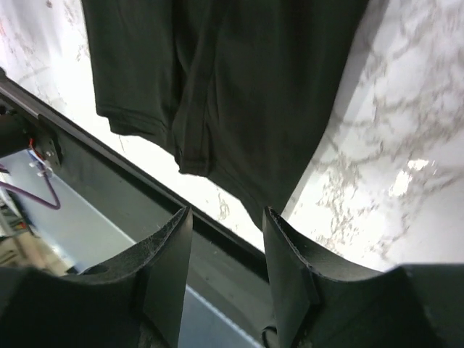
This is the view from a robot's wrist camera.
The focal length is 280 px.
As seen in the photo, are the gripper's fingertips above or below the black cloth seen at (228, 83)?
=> below
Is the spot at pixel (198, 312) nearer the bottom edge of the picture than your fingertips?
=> yes
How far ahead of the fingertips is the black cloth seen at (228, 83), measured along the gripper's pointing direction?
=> 8 centimeters
